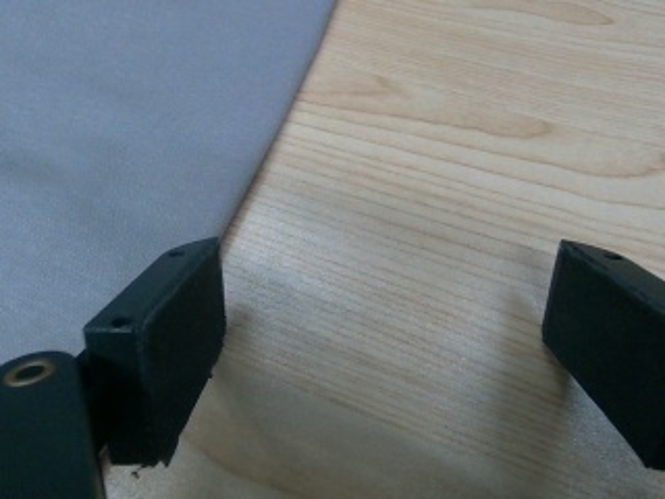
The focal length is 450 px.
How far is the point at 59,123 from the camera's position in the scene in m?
0.137

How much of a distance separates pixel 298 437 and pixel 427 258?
51 mm

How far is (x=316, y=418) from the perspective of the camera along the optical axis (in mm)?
95

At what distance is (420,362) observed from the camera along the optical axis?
0.326 ft

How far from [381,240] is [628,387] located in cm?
6.2

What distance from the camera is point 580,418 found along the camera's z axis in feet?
0.305

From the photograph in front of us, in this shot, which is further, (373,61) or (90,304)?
(373,61)

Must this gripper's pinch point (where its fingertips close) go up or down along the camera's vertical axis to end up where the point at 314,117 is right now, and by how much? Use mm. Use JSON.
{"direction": "up", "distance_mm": 46}

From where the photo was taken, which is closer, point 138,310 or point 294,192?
point 138,310

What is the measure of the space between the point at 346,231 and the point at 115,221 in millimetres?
61

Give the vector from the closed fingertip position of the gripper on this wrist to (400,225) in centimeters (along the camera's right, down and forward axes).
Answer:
(0.7, -1.3, 0.4)

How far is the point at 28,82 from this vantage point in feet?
0.478

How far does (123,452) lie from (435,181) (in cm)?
9.5

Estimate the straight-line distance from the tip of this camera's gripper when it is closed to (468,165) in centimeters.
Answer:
4.3

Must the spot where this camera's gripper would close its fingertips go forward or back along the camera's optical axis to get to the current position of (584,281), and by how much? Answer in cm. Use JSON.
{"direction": "back", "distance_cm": 3.4}

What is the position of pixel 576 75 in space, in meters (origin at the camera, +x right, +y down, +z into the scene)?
(0.078, -0.055, 0.141)

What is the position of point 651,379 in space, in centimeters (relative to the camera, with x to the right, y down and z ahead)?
(4.6, 1.9, 6.4)

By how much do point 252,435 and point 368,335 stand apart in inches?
1.28

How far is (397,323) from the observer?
0.342ft

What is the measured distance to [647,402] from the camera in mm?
65

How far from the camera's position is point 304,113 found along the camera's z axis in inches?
5.37

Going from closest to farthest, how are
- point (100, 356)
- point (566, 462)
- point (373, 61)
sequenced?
point (100, 356)
point (566, 462)
point (373, 61)

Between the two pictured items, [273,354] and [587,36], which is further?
[587,36]

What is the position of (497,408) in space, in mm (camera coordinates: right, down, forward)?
(35, 34, 94)

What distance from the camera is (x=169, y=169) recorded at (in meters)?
0.128

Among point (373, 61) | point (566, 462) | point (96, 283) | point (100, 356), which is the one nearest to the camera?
point (100, 356)

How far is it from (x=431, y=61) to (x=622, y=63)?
62mm
